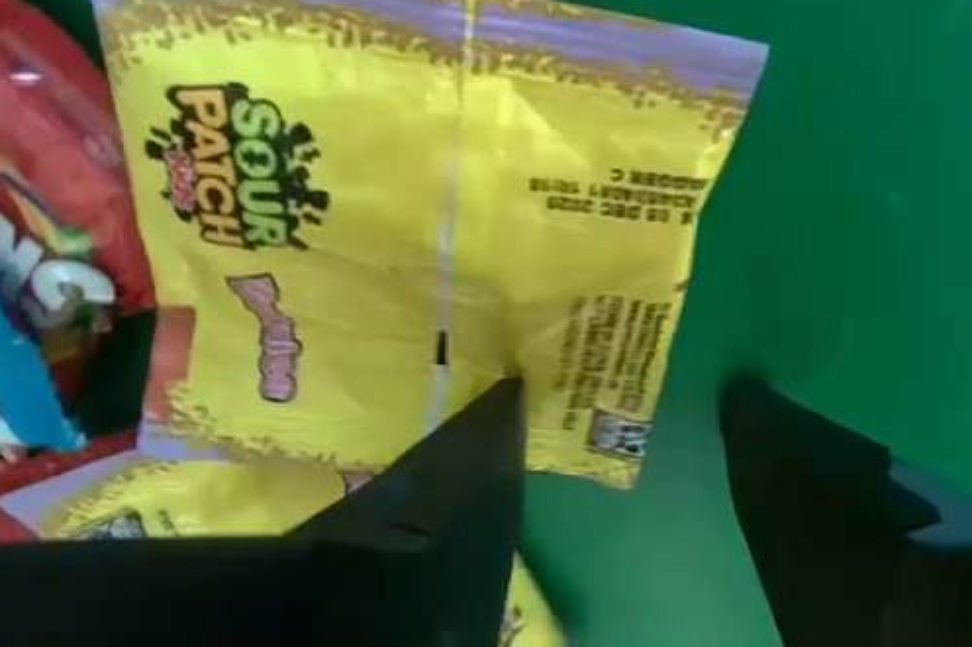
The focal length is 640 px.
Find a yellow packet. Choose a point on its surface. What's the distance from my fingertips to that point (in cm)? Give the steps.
Where the fingertips would meet: pixel (637, 402), depth: about 10.9 cm
Yellow packet: pixel (428, 214), depth: about 8.7 cm
Ahead = object depth - fingertip depth = 8.7 - 10.9 = -2.2 cm
Right of the fingertips: about -3.1 cm
Down from the fingertips: about -2.9 cm
Total distance = sqrt(ahead^2 + right^2 + down^2) = sqrt((-2.2)^2 + (-3.1)^2 + (-2.9)^2) = 4.8 cm
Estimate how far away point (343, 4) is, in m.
0.08
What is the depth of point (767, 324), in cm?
10.1
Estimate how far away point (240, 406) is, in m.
0.10
